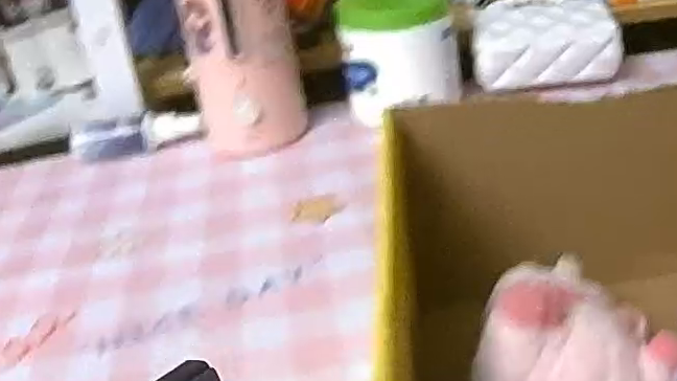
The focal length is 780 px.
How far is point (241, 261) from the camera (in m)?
0.476
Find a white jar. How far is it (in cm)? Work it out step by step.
Location: (395, 31)
Edge pixels: (344, 61), (455, 41)
Size in pixels = √((455 - 344)² + (61 - 41)²) = 113 px
Actual size ≈ 8.8 cm
Depth = focal length · actual size / size in pixels = 780 · 8.8 / 113 = 60.7 cm
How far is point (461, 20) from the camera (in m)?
0.682
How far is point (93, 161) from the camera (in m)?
0.631
